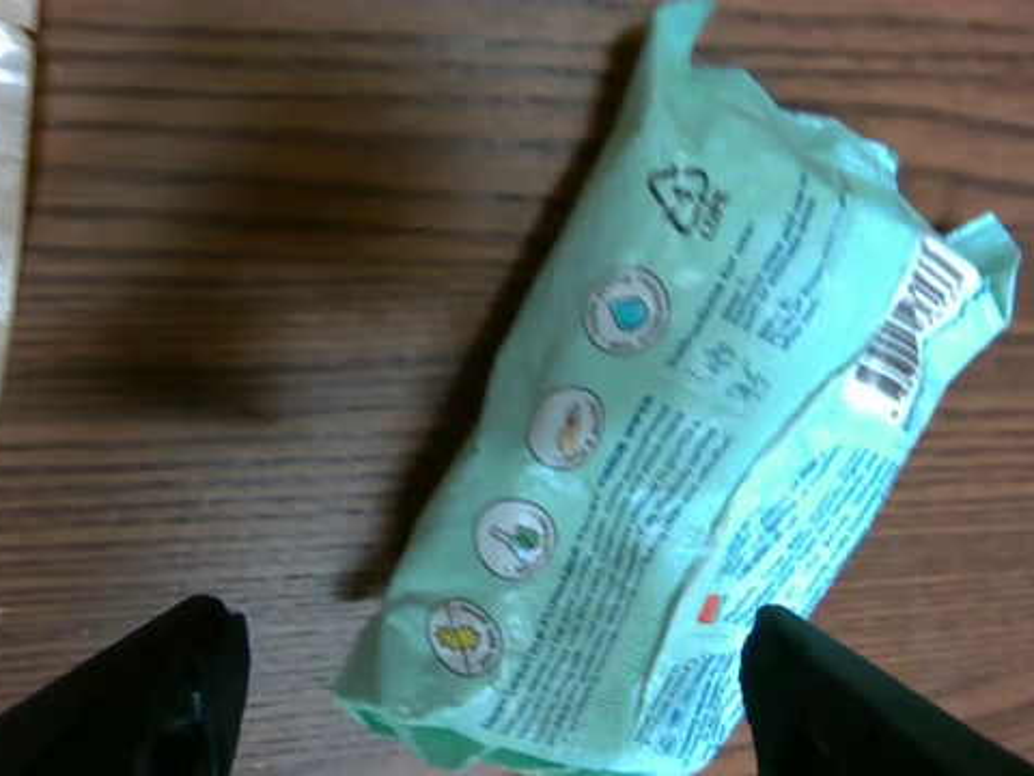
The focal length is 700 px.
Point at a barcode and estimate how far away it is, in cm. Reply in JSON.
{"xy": [942, 281], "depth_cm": 11.2}
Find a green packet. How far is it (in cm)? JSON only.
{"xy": [759, 315], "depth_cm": 10.3}
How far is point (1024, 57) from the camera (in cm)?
12.1
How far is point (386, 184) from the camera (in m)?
0.111
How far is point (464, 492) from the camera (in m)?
0.108
